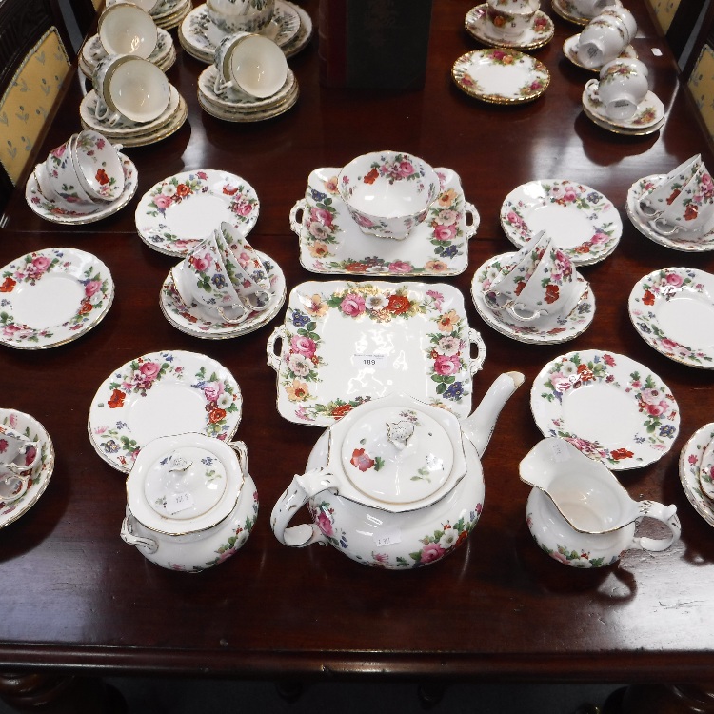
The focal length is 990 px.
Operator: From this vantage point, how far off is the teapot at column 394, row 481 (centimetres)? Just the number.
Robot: 83.6
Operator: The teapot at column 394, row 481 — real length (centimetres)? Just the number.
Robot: 25.0
